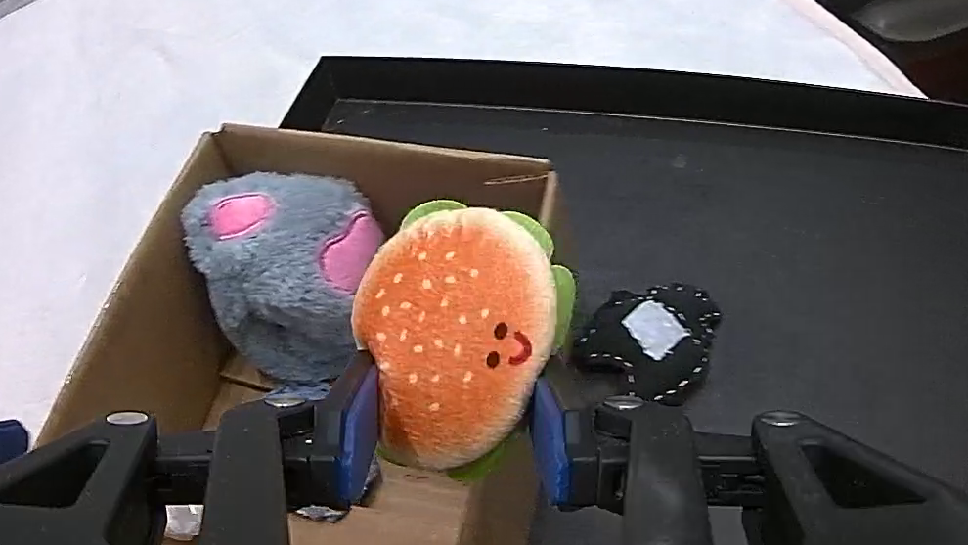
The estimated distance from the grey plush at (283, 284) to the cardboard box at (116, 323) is 7 centimeters.
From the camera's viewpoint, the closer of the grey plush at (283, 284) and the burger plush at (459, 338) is the burger plush.
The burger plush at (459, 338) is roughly 4 centimeters across.
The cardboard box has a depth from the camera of 25 centimeters.
